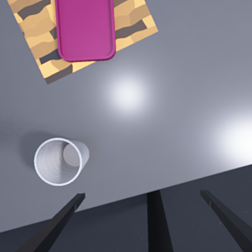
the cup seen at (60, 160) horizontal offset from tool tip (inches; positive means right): -6.8
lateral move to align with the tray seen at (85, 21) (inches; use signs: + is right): -4.8
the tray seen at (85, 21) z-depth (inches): 13.9
